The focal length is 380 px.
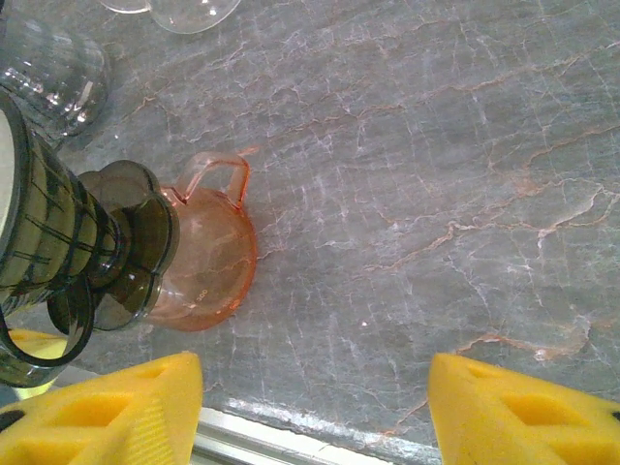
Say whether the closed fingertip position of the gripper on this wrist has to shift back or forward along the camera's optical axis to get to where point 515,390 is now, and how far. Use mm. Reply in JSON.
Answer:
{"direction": "back", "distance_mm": 23}

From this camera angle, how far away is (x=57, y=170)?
145mm

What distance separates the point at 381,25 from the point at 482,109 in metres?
0.099

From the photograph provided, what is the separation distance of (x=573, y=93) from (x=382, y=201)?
126 mm

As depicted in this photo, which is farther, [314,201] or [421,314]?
[314,201]

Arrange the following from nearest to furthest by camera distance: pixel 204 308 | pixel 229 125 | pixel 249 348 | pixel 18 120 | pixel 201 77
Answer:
pixel 18 120 < pixel 204 308 < pixel 249 348 < pixel 229 125 < pixel 201 77

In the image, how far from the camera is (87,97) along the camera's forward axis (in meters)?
0.334

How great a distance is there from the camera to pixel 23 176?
4.88 inches

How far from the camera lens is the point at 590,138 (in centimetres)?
21.0

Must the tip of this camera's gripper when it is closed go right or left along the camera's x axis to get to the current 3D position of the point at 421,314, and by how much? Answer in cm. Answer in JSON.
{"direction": "right", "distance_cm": 6.4}

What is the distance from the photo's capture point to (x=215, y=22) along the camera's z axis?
0.330m

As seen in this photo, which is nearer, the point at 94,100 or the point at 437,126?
the point at 437,126

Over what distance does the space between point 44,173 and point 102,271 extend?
56mm

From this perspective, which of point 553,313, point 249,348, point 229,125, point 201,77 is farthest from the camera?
point 201,77

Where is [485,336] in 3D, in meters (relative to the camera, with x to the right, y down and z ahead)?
(0.096, 0.060, 0.211)

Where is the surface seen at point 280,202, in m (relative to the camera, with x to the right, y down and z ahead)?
(-0.024, -0.019, 0.274)

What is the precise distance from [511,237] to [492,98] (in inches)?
3.46

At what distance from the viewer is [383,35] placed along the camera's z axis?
0.268 m

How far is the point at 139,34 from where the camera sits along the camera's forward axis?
1.197ft

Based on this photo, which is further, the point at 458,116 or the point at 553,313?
the point at 458,116

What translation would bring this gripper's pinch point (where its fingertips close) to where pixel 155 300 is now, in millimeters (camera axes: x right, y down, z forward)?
(-80, 1, 96)

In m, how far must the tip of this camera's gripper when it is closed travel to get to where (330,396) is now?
0.159

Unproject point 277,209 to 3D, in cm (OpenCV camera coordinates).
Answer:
(-2.6, -1.4, 27.4)

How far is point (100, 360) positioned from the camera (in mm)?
308

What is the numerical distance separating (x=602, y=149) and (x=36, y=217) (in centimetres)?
26.8

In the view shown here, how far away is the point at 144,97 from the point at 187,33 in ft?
0.228

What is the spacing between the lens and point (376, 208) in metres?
0.247
